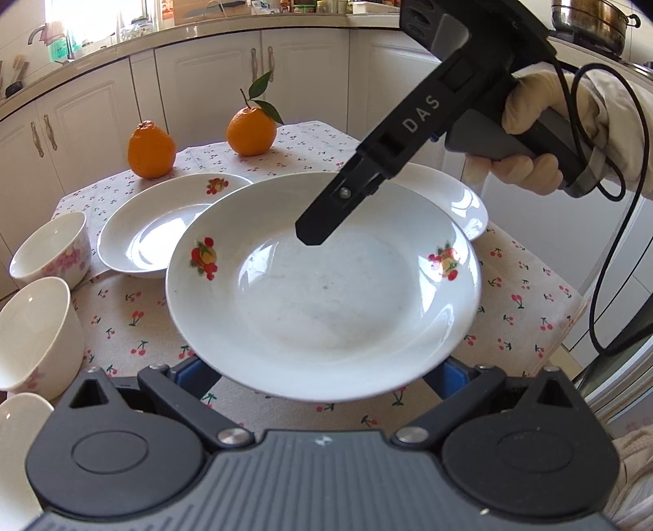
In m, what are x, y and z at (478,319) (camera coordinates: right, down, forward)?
(0.127, 0.037, 0.226)

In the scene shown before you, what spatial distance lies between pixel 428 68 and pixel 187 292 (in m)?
0.958

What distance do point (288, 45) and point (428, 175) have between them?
3.063 feet

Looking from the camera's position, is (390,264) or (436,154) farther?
(436,154)

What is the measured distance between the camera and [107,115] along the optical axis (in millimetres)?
729

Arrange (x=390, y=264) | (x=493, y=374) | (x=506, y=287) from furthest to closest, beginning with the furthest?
(x=506, y=287), (x=390, y=264), (x=493, y=374)

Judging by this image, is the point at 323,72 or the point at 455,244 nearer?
the point at 455,244

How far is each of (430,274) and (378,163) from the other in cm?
8.7

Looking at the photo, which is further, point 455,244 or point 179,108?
point 179,108

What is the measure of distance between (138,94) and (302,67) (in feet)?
2.020

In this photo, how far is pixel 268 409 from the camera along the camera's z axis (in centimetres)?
17.3

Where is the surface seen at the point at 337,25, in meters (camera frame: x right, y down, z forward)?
(0.054, -0.949, 0.872)

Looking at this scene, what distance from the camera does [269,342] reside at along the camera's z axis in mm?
152

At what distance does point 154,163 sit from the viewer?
39.0 centimetres

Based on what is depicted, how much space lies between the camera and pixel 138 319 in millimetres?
224

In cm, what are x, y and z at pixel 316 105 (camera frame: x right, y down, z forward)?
(-2.7, -69.8, 112.1)

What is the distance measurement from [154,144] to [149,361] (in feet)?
1.113

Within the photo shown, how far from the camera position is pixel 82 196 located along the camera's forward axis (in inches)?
15.46

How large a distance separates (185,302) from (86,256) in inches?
8.14

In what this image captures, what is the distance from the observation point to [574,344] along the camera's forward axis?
638 mm

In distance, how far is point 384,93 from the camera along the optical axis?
3.182 feet

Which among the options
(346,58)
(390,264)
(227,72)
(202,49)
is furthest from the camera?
(346,58)

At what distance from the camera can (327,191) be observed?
0.142m
